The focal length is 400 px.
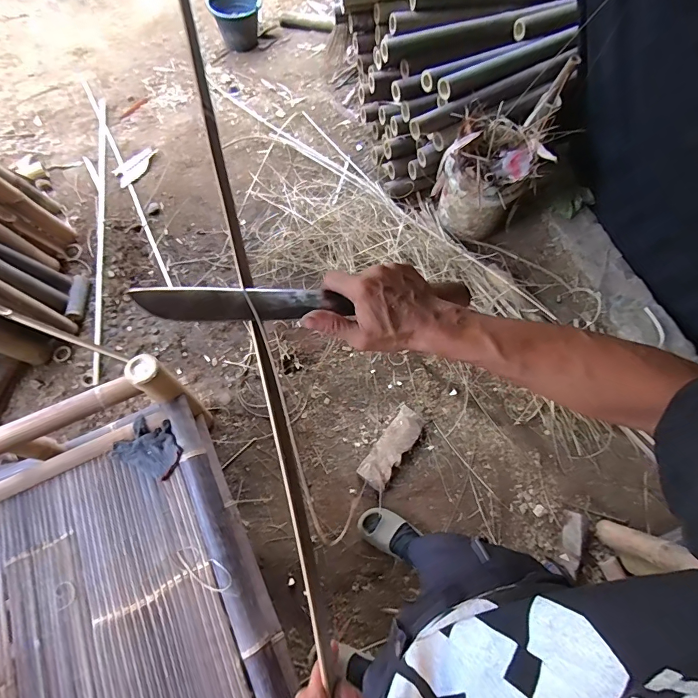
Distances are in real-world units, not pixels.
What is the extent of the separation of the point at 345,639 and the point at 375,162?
5.843 feet

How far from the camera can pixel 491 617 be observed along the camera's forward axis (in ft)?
1.106

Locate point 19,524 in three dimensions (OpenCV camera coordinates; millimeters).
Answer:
(-796, 423, 970)

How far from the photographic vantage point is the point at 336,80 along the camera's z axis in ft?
6.864

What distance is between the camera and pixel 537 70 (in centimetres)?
141.3

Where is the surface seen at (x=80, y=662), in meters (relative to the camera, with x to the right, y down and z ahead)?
(-0.564, 0.660, 0.845)

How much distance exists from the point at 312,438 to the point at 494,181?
107.2cm

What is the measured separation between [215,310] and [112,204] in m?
1.752

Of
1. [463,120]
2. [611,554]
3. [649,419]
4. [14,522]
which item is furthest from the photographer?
[463,120]

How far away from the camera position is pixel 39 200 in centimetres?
163.3

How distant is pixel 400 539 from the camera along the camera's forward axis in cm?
122.0

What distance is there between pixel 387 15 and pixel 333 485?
185.0 centimetres

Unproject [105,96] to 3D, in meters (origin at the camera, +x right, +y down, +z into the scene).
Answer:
(-1.215, -1.259, 2.000)

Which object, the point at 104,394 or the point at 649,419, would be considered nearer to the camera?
the point at 649,419

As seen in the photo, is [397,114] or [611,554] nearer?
[611,554]

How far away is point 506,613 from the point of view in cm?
33.2

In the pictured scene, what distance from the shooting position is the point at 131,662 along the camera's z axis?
847 mm

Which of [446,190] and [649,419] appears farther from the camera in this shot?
[446,190]

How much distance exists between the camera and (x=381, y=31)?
1681mm

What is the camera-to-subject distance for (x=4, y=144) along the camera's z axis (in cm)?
182.7

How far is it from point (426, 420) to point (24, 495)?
46.19 inches

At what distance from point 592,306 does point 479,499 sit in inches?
34.65

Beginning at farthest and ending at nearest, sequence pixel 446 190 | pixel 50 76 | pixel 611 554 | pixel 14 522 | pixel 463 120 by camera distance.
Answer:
pixel 50 76 → pixel 446 190 → pixel 463 120 → pixel 611 554 → pixel 14 522
